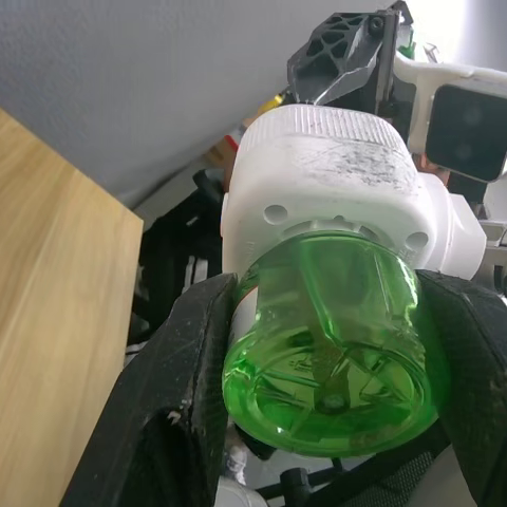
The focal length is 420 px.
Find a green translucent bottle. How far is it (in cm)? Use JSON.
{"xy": [335, 364], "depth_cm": 7.3}
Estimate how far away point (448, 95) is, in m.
0.179
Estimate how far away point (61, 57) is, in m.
0.588
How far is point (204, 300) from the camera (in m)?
0.081
